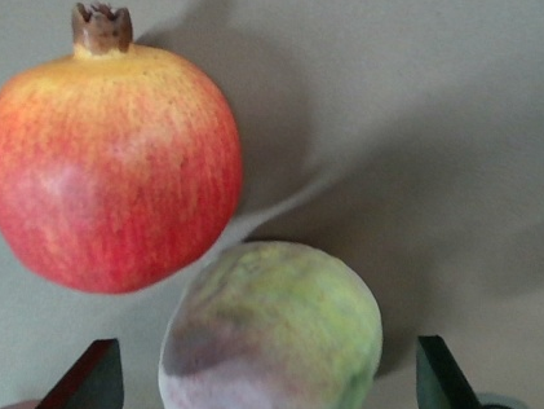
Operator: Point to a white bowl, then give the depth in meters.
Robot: I don't see a white bowl.
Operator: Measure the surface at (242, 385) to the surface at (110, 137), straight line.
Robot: 0.077 metres or so.
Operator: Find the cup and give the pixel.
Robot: I can't see the cup here.
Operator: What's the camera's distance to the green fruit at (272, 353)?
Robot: Its depth is about 0.146 metres.
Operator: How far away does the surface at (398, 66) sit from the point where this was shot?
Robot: That's 0.160 metres.
